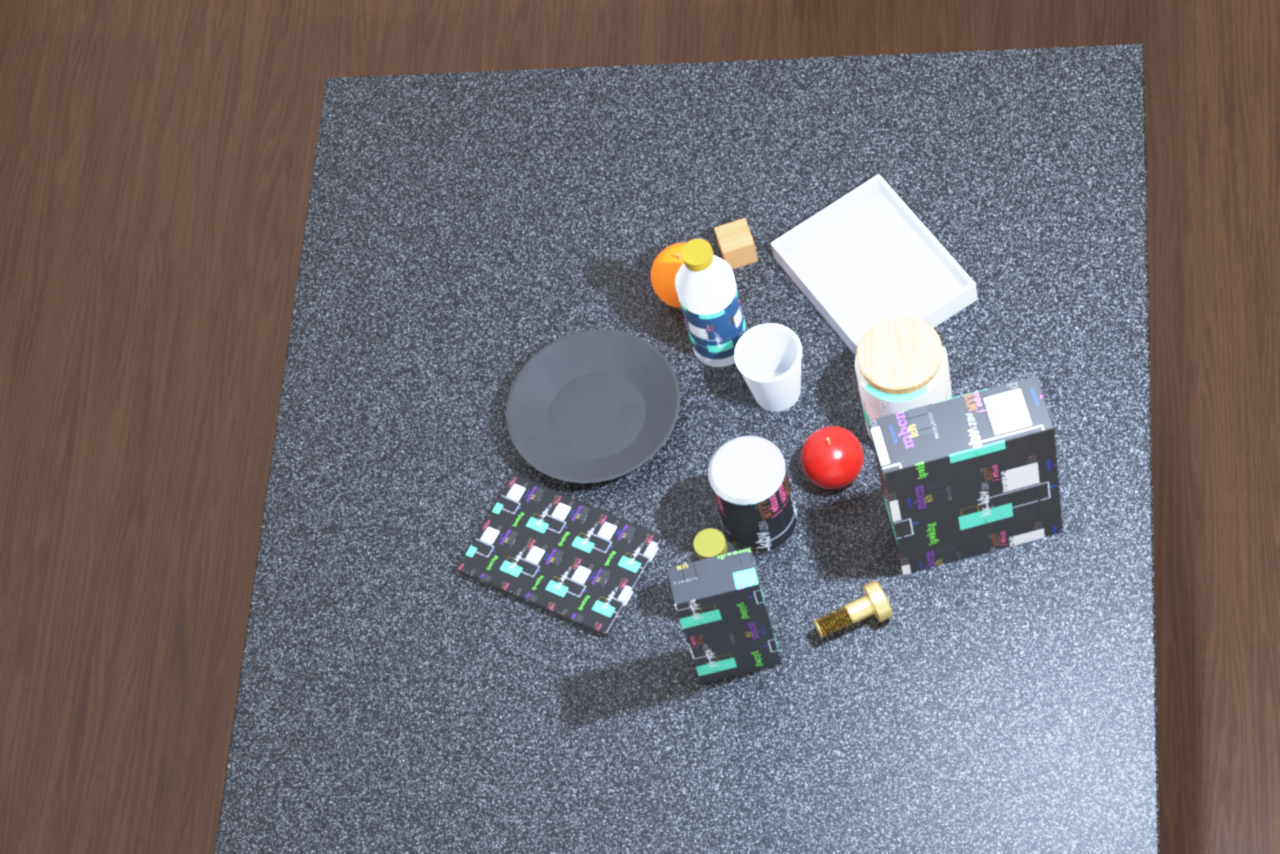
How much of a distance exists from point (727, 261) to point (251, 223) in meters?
1.080

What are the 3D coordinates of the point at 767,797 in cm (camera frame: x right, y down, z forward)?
(11.9, 34.6, 276.6)

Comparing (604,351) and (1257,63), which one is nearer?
(604,351)

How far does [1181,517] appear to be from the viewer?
3503 mm

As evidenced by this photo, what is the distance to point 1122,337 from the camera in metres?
2.945

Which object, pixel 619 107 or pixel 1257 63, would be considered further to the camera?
pixel 1257 63

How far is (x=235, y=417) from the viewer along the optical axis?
12.424 feet

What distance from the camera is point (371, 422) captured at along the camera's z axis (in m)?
3.038

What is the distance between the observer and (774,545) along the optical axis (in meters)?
2.880

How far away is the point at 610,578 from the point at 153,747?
0.911 meters

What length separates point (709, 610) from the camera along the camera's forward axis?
2706 millimetres

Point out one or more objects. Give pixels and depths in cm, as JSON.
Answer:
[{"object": "cup", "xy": [771, 365], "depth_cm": 297.6}, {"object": "box", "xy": [724, 615], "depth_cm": 272.0}]

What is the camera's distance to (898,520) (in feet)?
9.051

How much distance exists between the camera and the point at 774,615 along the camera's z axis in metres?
2.857

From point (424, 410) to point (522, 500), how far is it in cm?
16.0

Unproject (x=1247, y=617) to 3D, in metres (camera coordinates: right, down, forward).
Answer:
(0.703, 0.220, 3.427)

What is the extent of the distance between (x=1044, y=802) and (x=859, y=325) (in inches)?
21.56

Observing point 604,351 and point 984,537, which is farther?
point 604,351
